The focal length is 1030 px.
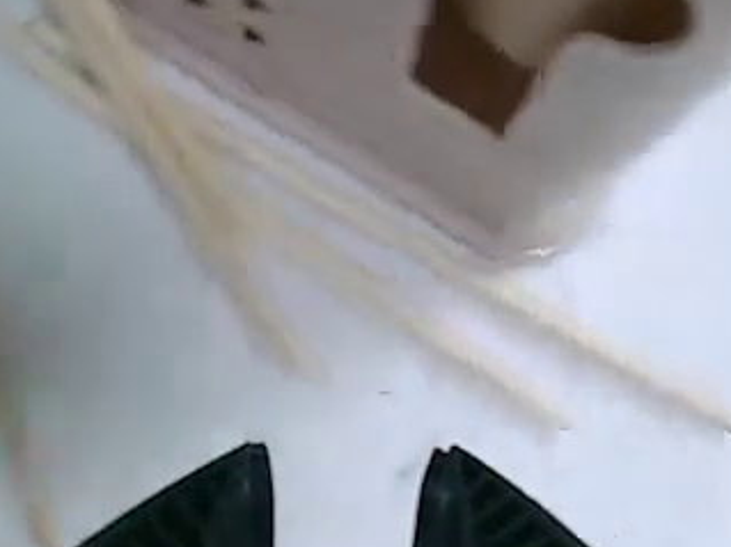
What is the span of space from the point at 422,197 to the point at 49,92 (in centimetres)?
9.7

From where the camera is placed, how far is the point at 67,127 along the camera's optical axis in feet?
0.845

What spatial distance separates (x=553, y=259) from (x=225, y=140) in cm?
8.6

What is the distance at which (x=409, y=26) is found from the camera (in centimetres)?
17.9

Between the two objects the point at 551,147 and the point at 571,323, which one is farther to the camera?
the point at 571,323

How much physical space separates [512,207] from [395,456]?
65mm

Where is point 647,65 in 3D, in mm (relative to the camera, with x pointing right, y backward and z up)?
(39, -147, 29)

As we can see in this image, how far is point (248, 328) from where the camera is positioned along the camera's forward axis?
0.247 meters

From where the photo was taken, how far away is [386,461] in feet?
0.788

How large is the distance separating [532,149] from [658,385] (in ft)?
0.279

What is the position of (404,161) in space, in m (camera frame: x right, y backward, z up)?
(0.009, -0.235, 0.025)

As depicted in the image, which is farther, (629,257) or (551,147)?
(629,257)

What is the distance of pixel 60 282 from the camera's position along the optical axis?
24.8 centimetres

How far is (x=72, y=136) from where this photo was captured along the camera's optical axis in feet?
0.843

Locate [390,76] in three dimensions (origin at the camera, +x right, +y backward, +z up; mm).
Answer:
(5, -200, 37)

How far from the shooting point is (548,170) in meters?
0.196

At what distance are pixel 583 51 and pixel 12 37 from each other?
16.3 cm

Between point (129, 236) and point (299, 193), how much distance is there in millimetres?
43

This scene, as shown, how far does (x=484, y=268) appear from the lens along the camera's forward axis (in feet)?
0.827

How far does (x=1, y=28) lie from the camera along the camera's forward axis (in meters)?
0.263

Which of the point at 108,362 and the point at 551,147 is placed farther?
the point at 108,362
